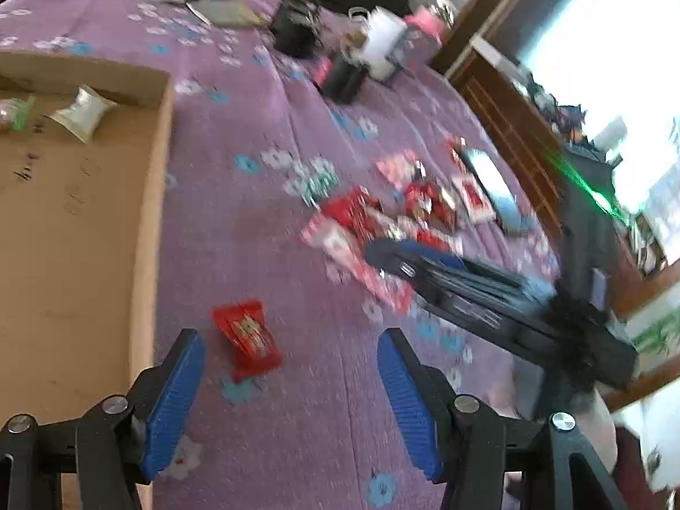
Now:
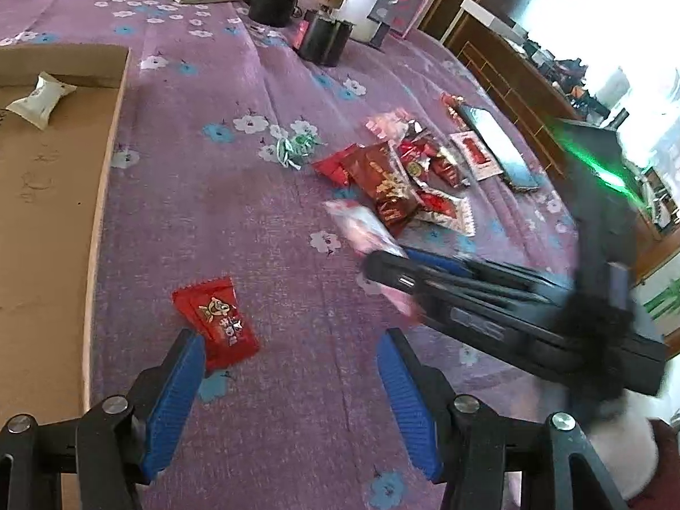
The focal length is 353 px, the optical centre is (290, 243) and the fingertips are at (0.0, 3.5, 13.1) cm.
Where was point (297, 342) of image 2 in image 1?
[313, 358]
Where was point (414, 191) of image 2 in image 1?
[416, 231]
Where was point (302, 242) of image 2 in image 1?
[319, 273]
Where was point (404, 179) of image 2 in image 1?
[408, 220]
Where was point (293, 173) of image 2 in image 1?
[313, 209]
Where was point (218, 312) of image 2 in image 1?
[251, 329]
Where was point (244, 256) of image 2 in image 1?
[270, 282]
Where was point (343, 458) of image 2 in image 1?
[346, 459]
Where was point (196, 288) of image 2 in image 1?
[231, 307]
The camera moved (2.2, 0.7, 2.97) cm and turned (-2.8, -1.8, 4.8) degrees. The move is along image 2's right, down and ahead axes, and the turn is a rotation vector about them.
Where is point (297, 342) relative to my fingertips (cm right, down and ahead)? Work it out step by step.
In image 1: (313, 358)
Lens distortion: small
Corrected for the turn = (313, 358) rotated by (2.8, 1.8, -4.8) degrees = (332, 337)
Parallax in x = 332 - 297 = 35 px
Pixels from centre = 332 - 290 = 42 px
Depth = (focal length · move right - pixels from centre · move ahead) / parallax = (353 · 2.2 - 42 · 2.97) / 35 = (776.6 - 124.74) / 35 = 651.86 / 35 = 18.6 cm
Right of the camera ≈ 0.4 cm
Down from the camera ≈ 5.4 cm
Offset = (right, down, depth) - fingertips = (0.4, 5.4, 18.6) - (0.0, 3.5, 13.1) = (0.4, 1.9, 5.5) cm
Would the fingertips close on that exact spot? no
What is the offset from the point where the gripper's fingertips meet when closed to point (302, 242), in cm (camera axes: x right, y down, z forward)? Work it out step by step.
In image 1: (319, 273)
Lens distortion: small
Corrected for the turn = (319, 273) rotated by (2.8, 1.8, -4.8) degrees = (332, 253)
Parallax in x = 332 - 302 = 30 px
Pixels from centre = 332 - 290 = 42 px
Depth = (focal length · move right - pixels from centre · move ahead) / parallax = (353 · 2.2 - 42 · 2.97) / 30 = (776.6 - 124.74) / 30 = 651.86 / 30 = 21.7 cm
Right of the camera = (x - centre x) · depth / focal length = (302 - 290) · 21.7 / 353 = 0.7 cm
Down from the camera = (y - centre y) · depth / focal length = (242 - 243) · 21.7 / 353 = -0.1 cm
Offset = (right, down, depth) - fingertips = (0.7, -0.1, 21.7) - (0.0, 3.5, 13.1) = (0.7, -3.6, 8.6) cm
Would the fingertips close on that exact spot? no
